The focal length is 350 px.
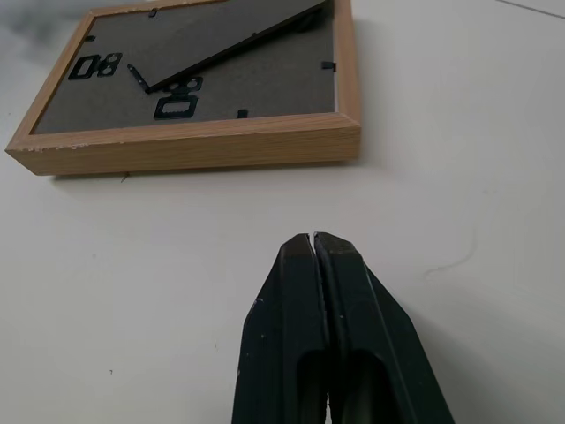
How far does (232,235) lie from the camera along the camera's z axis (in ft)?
0.48

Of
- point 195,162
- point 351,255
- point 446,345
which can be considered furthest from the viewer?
point 195,162

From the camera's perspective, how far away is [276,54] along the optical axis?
6.75 inches

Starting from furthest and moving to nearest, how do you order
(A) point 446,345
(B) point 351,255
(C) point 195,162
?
(C) point 195,162 → (A) point 446,345 → (B) point 351,255

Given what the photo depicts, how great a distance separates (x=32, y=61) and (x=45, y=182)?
4.99 inches

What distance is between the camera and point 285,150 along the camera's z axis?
152mm

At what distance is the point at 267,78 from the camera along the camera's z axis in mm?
164

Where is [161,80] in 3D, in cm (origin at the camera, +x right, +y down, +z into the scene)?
(-5.7, -6.4, 17.0)

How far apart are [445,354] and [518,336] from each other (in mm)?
24

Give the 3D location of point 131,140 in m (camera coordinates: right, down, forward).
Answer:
(-0.065, -0.032, 0.155)

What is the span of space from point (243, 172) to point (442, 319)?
4.06 inches

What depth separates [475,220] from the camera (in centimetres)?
13.1

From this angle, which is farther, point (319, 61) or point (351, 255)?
point (319, 61)

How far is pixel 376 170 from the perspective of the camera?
0.15m

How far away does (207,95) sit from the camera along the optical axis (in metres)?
0.16

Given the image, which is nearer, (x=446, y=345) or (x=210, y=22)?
(x=446, y=345)

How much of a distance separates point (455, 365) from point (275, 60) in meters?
0.15

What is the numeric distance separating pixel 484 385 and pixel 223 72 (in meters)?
0.16

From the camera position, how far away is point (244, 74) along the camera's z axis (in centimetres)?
16.7

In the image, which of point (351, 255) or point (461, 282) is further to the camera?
point (461, 282)

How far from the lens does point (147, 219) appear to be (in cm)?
16.1

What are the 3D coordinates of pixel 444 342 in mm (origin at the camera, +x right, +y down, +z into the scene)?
(53, 42, 110)
